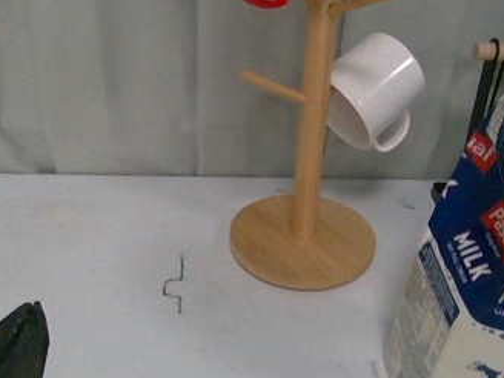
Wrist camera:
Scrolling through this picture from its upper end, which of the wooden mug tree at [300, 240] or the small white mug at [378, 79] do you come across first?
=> The small white mug.
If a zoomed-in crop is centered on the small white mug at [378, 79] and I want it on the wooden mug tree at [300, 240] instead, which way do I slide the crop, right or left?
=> Left.
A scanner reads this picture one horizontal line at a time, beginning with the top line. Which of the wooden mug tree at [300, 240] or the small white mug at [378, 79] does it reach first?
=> The small white mug.
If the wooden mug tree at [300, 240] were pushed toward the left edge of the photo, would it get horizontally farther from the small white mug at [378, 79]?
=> Yes.
